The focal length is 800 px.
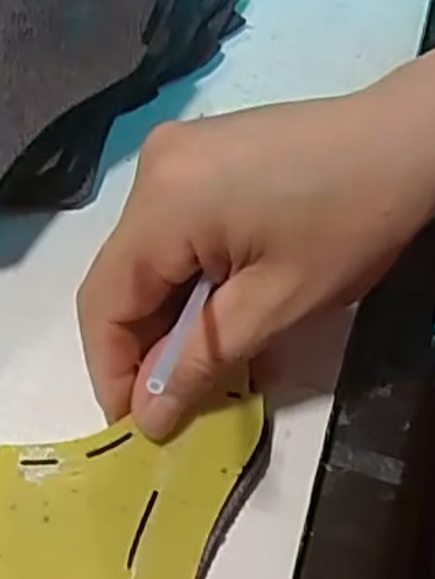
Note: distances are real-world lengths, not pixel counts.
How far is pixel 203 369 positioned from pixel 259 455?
40 millimetres

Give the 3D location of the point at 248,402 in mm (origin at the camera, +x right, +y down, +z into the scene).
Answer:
(9, 36, 256)

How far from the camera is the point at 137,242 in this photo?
8.63 inches

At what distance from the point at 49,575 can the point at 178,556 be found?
0.126ft

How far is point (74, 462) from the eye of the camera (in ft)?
0.800

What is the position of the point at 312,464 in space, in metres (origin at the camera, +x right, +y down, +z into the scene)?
(0.030, 0.057, 0.265)

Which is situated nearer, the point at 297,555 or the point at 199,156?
the point at 199,156

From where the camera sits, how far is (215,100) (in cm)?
32.8

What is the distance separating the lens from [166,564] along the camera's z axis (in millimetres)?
239

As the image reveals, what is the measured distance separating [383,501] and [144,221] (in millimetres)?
124

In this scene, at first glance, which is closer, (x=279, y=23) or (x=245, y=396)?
(x=245, y=396)

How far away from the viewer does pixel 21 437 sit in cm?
25.5

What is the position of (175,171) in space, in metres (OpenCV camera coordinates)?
(-0.012, -0.032, 0.218)

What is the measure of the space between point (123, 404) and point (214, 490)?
0.125ft

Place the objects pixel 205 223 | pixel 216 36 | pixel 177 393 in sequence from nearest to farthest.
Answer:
pixel 205 223 → pixel 177 393 → pixel 216 36

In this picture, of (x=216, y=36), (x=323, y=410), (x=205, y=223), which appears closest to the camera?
(x=205, y=223)

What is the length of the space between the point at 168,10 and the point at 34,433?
16.7cm

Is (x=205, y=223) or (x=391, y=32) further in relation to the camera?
(x=391, y=32)

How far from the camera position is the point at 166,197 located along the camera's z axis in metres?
0.217

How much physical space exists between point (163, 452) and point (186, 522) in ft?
0.071

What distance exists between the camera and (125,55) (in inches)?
11.23

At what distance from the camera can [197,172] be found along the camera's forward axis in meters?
0.217

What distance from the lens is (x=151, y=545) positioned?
0.241 meters
